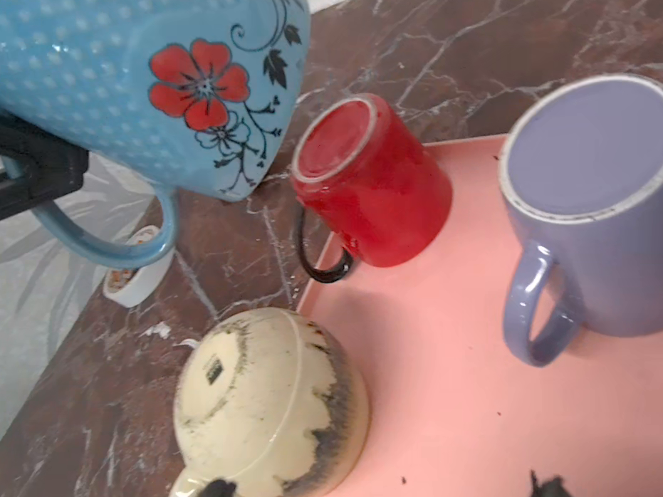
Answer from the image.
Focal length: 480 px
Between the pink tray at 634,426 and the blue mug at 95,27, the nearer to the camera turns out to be the blue mug.
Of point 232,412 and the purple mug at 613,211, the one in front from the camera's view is the purple mug at 613,211.
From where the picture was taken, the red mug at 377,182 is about 29.8 cm away.
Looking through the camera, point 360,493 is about 27.8 cm away.
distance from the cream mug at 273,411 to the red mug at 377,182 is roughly 13.7 cm
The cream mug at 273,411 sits 24.6 cm from the camera.
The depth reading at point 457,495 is 24.2 cm.
